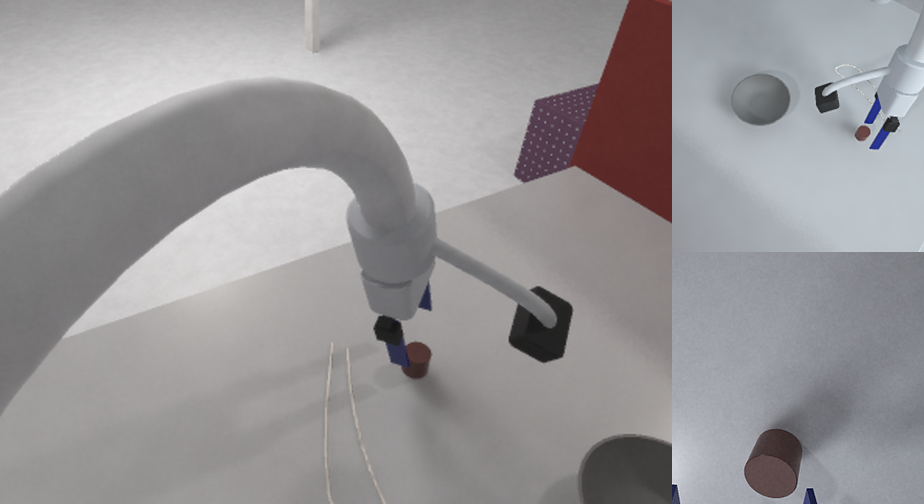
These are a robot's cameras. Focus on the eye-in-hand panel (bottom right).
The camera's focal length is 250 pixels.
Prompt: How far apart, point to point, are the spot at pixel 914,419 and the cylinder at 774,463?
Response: 7.7 cm

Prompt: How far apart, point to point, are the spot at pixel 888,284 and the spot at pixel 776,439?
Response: 9.4 cm

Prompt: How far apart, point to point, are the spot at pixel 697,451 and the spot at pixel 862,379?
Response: 12.3 cm

